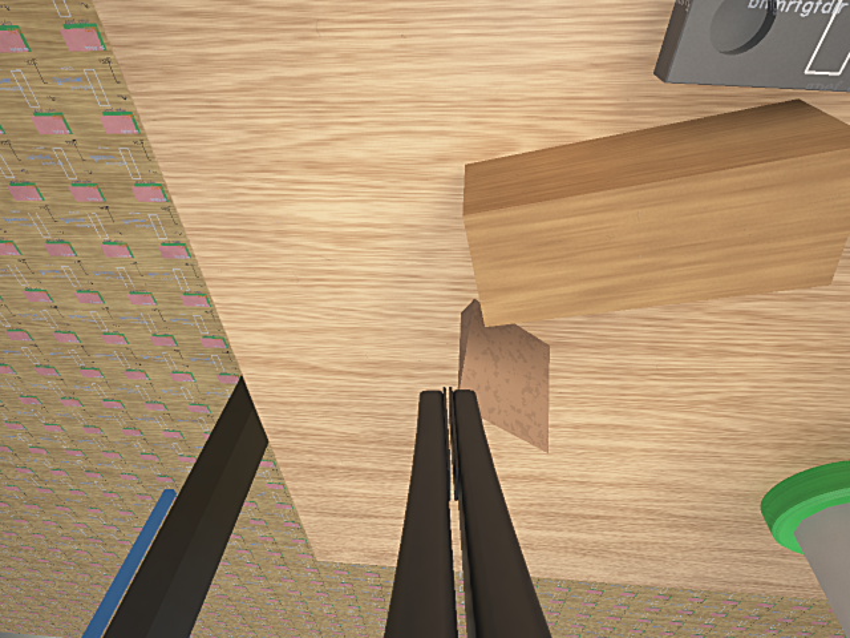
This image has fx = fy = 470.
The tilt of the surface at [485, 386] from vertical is 10 deg.
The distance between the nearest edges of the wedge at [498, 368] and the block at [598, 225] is 0.8 inches.
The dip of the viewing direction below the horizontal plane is 50 deg.
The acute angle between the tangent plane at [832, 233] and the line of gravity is 90 deg.
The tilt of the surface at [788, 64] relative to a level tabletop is 0 deg.
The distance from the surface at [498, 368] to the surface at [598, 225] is 3.4 inches.
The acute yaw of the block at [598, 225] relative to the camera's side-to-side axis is 13 deg.
